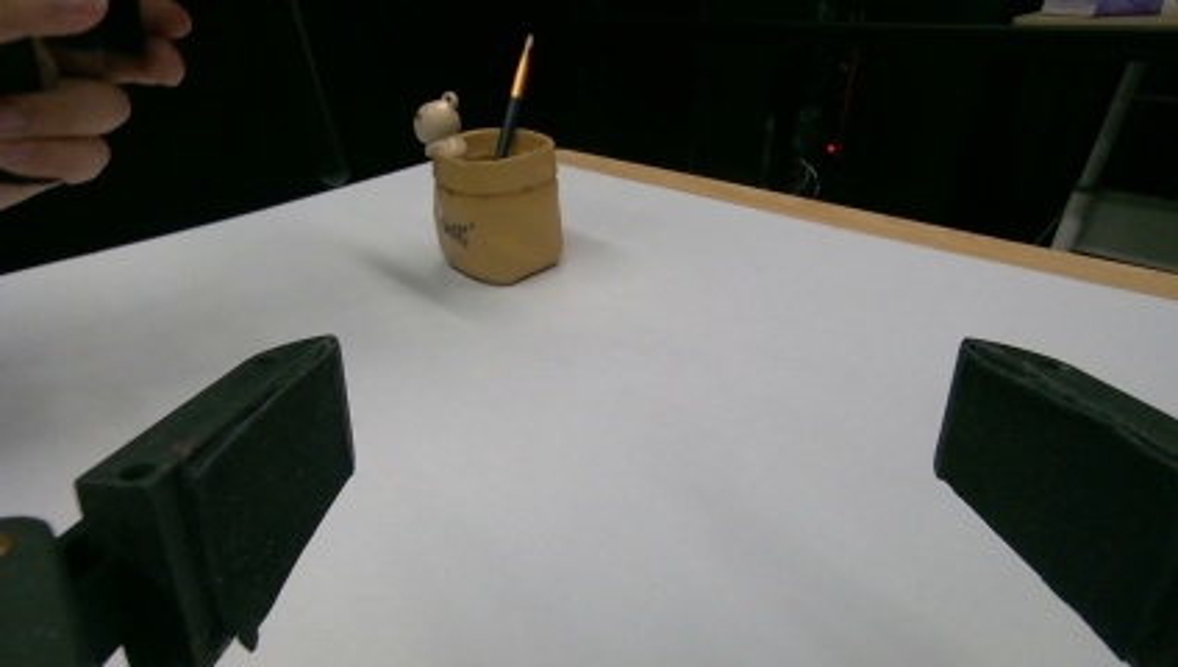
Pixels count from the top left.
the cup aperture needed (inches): 3.0
